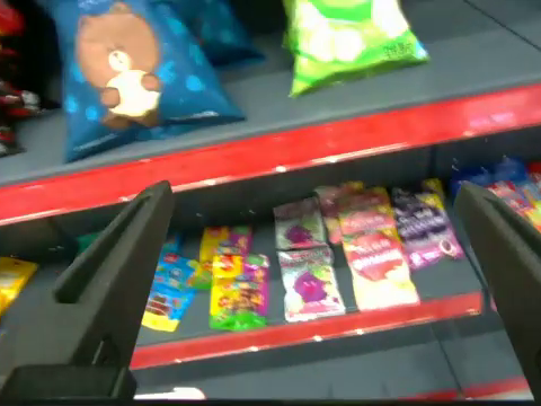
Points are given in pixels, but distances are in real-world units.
how far is it the point at (233,293) to the point at (524,184)

66.1 centimetres

Work out how far the point at (457,51) is from the camera's viewpoint.

45.6 centimetres

Along the viewing direction, how far away is the point at (491,169)?

82.6 centimetres

Tell me how far into the scene the point at (92,33) sits, measured from the camera.

38.5 centimetres

Distance of the point at (425,222) relative to the point at (515,143)?

30.2 centimetres

